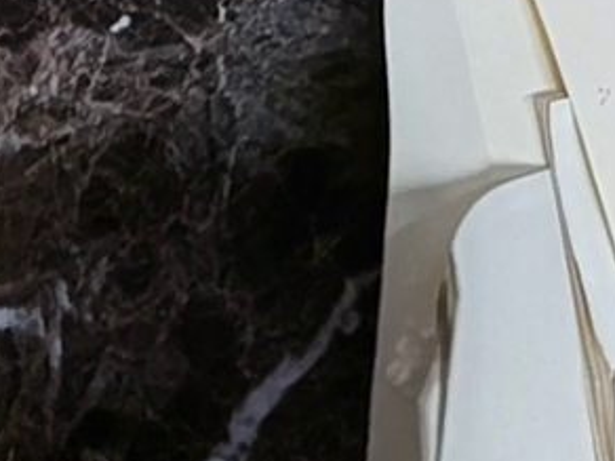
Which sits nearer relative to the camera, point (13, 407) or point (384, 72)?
point (13, 407)

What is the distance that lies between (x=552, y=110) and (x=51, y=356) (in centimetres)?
11.2

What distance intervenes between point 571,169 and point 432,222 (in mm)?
42

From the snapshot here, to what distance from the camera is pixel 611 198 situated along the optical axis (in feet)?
0.52

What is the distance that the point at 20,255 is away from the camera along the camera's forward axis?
0.09 meters

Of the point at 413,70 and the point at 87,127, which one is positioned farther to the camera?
the point at 413,70

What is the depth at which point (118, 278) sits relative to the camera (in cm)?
10.2

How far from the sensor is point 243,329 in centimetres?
11.2

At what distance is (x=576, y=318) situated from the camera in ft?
0.49

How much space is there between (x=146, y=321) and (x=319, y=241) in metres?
0.03

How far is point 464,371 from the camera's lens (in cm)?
13.2

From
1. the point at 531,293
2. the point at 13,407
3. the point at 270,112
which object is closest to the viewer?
the point at 13,407

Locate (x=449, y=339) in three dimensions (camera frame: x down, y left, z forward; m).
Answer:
(0.020, -0.026, 0.131)

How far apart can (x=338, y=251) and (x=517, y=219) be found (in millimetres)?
42

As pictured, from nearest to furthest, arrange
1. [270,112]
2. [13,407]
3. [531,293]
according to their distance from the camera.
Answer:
[13,407]
[270,112]
[531,293]

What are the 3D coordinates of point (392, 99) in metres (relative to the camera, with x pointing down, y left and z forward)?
(-0.024, -0.015, 0.129)

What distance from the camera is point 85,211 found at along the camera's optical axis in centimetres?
10.0

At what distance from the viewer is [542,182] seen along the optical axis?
0.15 meters

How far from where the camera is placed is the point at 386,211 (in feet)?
0.42

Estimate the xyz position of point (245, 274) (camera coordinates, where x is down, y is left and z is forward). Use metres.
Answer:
(0.007, 0.010, 0.113)

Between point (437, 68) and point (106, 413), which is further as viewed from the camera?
point (437, 68)

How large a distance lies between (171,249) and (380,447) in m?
0.05

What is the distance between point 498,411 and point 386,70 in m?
0.07
